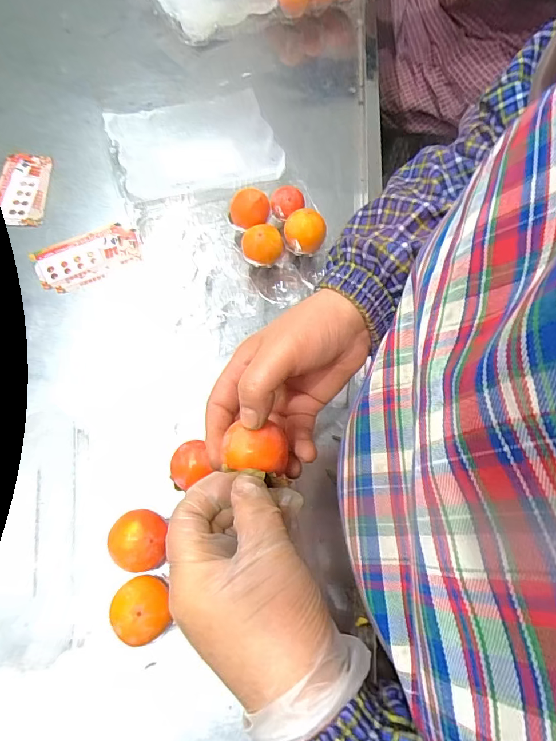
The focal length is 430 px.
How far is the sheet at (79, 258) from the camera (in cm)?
44.7
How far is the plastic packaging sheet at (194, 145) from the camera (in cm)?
49.8
